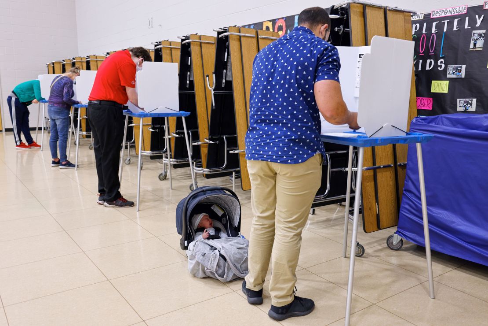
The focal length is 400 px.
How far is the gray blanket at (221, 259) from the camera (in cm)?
224.2
